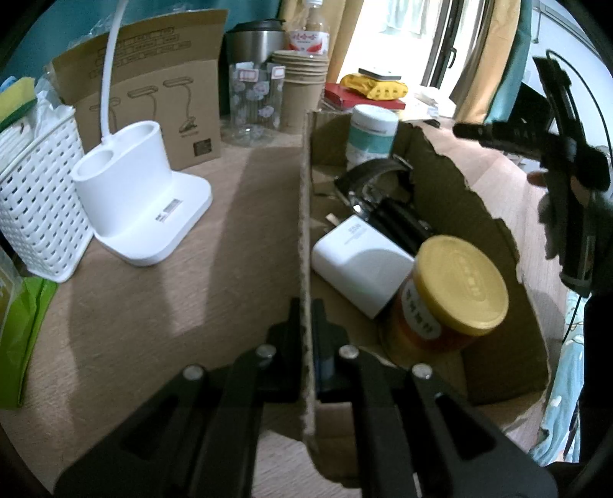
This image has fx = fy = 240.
Q: Is the white-and-teal canister less than 0.084 metres out from the lens? (Y/N)
If something is missing from the image, reply 'null'.
A: N
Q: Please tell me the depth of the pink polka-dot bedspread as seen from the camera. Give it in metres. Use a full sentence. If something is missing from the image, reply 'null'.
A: null
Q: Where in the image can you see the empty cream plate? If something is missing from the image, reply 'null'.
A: null
Q: Find the depth of the white charger block. Give it in metres. Use a full sentence. If something is missing from the image, reply 'null'.
A: The depth at the white charger block is 0.139 metres.
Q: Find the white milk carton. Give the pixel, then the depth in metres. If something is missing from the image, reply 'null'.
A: null
Q: What distance separates the spot at pixel (137, 230) from the camera? Give it in metres. Use a full sentence.
A: The camera sees the spot at pixel (137, 230) at a depth of 0.153 metres.
Q: Give a pixel on a yellow-lidded jar, and its distance along the optical axis in metres. If something is missing from the image, reply 'null'.
A: (448, 295), 0.086 metres
Q: Give the pixel coordinates of a lamp carton. If something is missing from the image, reply 'null'.
A: (150, 92)
